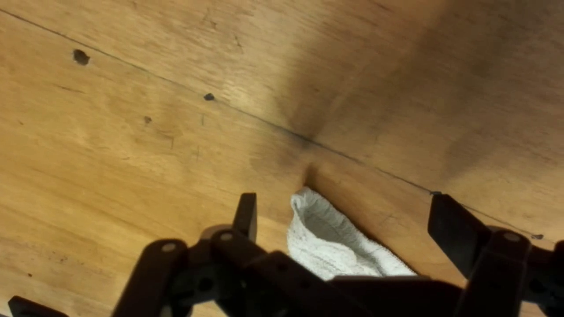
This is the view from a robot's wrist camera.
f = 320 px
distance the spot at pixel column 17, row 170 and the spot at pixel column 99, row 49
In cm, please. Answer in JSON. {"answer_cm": 15.1}
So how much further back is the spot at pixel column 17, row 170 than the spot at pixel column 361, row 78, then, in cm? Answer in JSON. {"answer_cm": 9.8}
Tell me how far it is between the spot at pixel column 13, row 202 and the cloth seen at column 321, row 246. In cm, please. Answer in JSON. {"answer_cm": 27.0}
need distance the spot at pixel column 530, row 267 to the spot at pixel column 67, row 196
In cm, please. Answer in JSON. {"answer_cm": 30.0}
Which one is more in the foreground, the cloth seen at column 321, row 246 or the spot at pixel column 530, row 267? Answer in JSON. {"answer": "spot at pixel column 530, row 267"}
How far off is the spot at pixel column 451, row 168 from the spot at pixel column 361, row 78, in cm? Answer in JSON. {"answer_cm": 7.3}
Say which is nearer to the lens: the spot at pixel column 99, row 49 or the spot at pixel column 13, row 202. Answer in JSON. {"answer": "spot at pixel column 99, row 49"}
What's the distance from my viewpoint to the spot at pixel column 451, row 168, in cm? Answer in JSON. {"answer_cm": 17.8}
